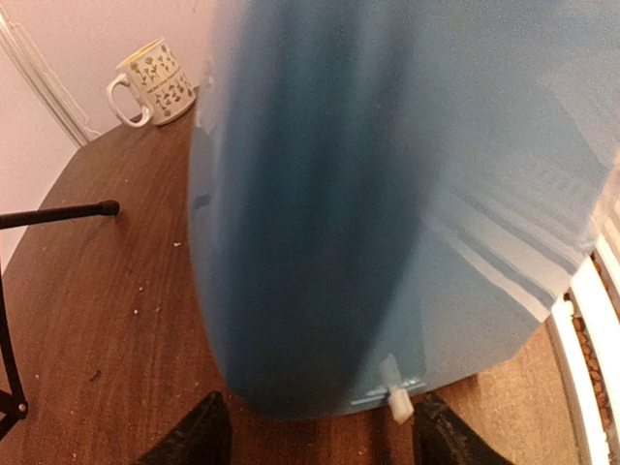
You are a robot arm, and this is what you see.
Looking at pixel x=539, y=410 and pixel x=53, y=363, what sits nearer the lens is pixel x=539, y=410.
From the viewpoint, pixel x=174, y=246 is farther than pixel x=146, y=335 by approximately 0.049m.
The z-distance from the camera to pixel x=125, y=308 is 0.234m.
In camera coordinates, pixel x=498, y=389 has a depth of 0.128m.
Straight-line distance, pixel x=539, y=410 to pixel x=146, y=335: 0.249m.
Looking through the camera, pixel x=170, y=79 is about 0.407m away.
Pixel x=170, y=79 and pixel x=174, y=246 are 0.298m apart.
